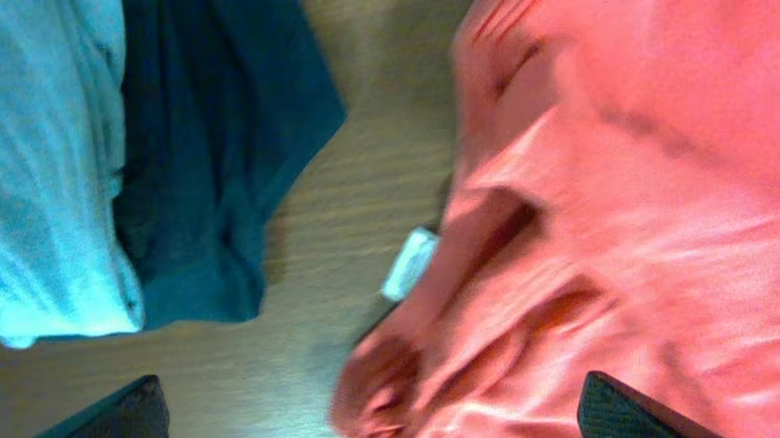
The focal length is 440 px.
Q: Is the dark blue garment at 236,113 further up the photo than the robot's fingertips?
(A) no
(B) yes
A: B
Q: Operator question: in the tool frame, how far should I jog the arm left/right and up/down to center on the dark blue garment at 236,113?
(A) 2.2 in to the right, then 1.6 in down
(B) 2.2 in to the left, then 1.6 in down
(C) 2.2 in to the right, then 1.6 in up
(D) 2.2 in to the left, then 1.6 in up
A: D
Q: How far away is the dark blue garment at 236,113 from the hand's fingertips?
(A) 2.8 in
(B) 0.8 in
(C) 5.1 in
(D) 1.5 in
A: C
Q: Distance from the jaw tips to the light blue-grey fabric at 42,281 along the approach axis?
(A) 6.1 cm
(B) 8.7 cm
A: A
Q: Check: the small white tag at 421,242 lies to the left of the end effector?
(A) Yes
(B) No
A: B
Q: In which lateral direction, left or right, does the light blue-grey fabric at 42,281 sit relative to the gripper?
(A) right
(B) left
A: B
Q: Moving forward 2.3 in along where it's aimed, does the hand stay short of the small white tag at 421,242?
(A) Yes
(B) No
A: A
